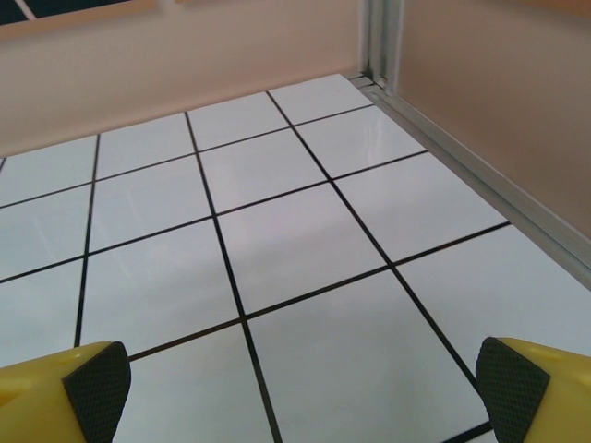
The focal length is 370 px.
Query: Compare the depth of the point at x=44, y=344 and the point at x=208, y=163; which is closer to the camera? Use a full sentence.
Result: Comparing the point at x=44, y=344 and the point at x=208, y=163, the smaller distance from the camera belongs to the point at x=44, y=344.
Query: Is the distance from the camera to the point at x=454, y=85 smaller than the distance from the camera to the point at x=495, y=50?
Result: No.
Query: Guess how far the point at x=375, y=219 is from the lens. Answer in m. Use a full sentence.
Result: The estimated depth of the point at x=375, y=219 from the camera is 0.270 m.
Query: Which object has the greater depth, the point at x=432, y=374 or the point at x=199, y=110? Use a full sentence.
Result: When the point at x=432, y=374 and the point at x=199, y=110 are compared by camera distance, the farther is the point at x=199, y=110.
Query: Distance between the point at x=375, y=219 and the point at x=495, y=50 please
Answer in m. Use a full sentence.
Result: distance from the point at x=375, y=219 to the point at x=495, y=50 is roughly 0.189 m
